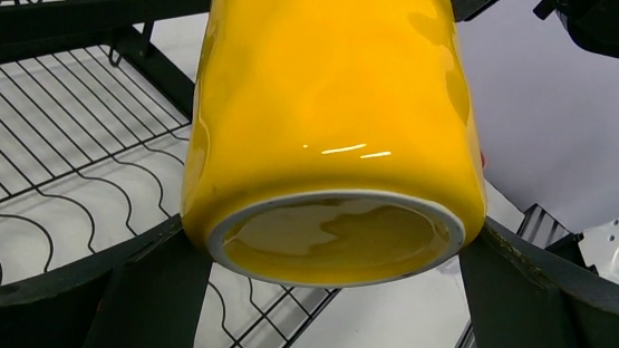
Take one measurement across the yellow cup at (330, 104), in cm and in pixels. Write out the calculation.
Real size ~ 7.3 cm
Opposite edges: (194, 104), (470, 104)
Size in pixels = 470 - 194 = 276 px
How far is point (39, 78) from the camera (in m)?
0.47
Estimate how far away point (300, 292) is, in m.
0.45
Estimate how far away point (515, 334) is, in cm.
9.6
